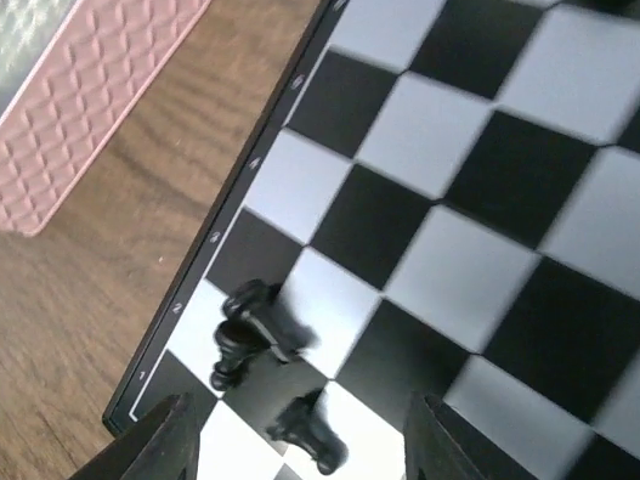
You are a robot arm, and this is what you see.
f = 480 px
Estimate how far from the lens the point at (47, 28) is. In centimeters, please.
27.8 centimeters
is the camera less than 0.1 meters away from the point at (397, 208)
Nope
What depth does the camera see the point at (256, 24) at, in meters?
0.209 meters
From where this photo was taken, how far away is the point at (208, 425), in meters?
0.167 meters
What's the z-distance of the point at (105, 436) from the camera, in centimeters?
21.0 centimeters
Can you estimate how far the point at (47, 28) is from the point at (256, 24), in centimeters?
15.7 centimeters
